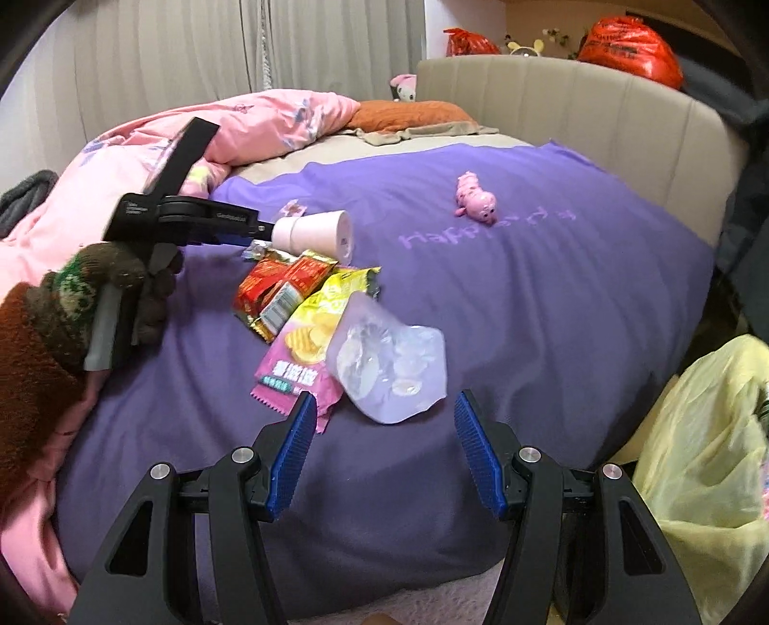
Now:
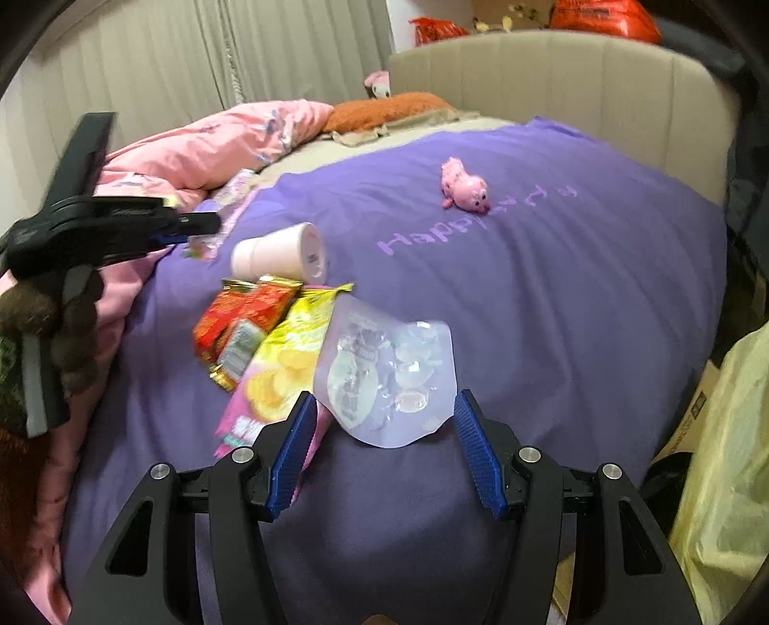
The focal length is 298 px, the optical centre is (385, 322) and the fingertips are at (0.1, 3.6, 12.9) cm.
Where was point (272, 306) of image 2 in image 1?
[312, 276]
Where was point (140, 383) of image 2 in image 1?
[177, 326]
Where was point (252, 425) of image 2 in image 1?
[291, 367]
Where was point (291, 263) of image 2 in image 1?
[328, 243]
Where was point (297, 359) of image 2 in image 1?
[330, 320]
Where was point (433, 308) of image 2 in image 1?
[440, 298]
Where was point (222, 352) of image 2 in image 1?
[265, 307]
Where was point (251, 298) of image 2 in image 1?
[294, 266]
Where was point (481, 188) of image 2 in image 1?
[491, 202]
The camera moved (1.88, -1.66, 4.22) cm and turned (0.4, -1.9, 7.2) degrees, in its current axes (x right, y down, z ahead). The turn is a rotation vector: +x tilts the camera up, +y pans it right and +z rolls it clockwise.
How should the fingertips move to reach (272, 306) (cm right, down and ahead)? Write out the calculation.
Match in image 1: (312, 276)
Lens distortion: small
Without the rotation = (312, 276) rotated by (-0.4, 1.9, -7.2) degrees = (317, 287)
Parallax in x = 317 - 272 = 45 px
Pixels from centre = 317 - 385 = -68 px
Depth = (focal length * move right - pixels from centre * move ahead) / parallax = (298 * 1.88 - (-68) * 4.22) / 45 = (560.24 - (-286.96)) / 45 = 847.2 / 45 = 18.8 cm
Right of the camera ~ -7.5 cm
Down from the camera ~ -1.1 cm
From the fingertips = (right, down, depth) - fingertips = (-7.5, -1.1, 18.8) - (0.1, 3.6, 12.9) = (-7.6, -4.7, 5.9) cm
Would the fingertips close on that exact spot? no
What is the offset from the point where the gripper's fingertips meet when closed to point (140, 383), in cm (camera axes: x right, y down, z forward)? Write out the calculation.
Match in image 1: (177, 326)
Lens distortion: too large to triangulate
Estimated depth ~ 17.5 cm
Right of the camera ~ -19.6 cm
Down from the camera ~ 4.9 cm
From the fingertips = (right, down, depth) - fingertips = (-19.6, 4.9, 17.5) - (0.1, 3.6, 12.9) = (-19.7, 1.3, 4.6) cm
Would the fingertips close on that exact spot? no
